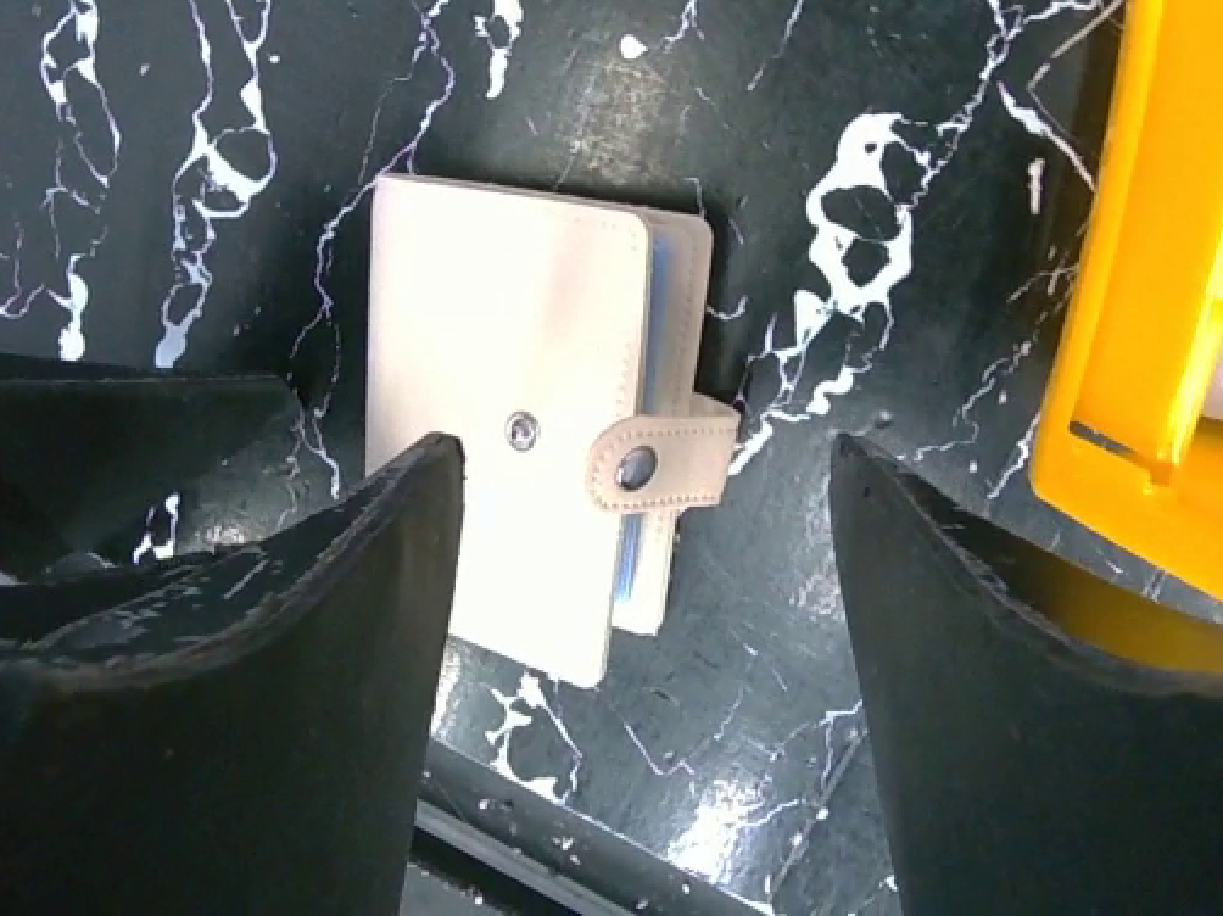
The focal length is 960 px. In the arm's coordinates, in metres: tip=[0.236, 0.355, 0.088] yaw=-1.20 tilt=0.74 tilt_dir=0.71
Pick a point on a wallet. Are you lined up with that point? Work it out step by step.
Wallet: pixel (534, 317)
Where the gripper would land, going straight down: (749, 367)
Gap right in the picture ≈ -0.041 m
Gap up in the picture ≈ 0.014 m
Picture right, in the arm's axes = (cos(yaw), sin(yaw)) = (cos(-1.20), sin(-1.20)) = (0.362, -0.932)
Picture up, in the arm's axes = (-sin(yaw), cos(yaw)) = (0.932, 0.362)
Move = gap right × picture right + gap up × picture up = -0.041 × (0.362, -0.932) + 0.014 × (0.932, 0.362) = (-0.002, 0.043) m
New position = tip + move = (0.236, 0.355) + (-0.002, 0.043) = (0.234, 0.398) m
Length of the move = √((-0.002)² + 0.043²) = 0.043 m
Lined up (within 0.02 m)? 0.043 ≥ 0.02, so no
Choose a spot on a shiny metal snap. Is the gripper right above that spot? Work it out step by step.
Shiny metal snap: pixel (637, 466)
Where the gripper would land, going straight down: (749, 367)
Gap right in the picture ≈ -0.015 m
Gap up in the picture ≈ -0.014 m
Picture right, in the arm's axes = (cos(yaw), sin(yaw)) = (cos(-1.20), sin(-1.20)) = (0.362, -0.932)
Picture up, in the arm's axes = (-sin(yaw), cos(yaw)) = (0.932, 0.362)
Move = gap right × picture right + gap up × picture up = -0.015 × (0.362, -0.932) + (-0.014) × (0.932, 0.362) = (-0.018, 0.009) m
New position = tip + move = (0.236, 0.355) + (-0.018, 0.009) = (0.218, 0.364) m
Length of the move = √((-0.018)² + 0.009²) = 0.02012 m
Lined up (within 0.02 m)? 0.02012 ≥ 0.02, so no
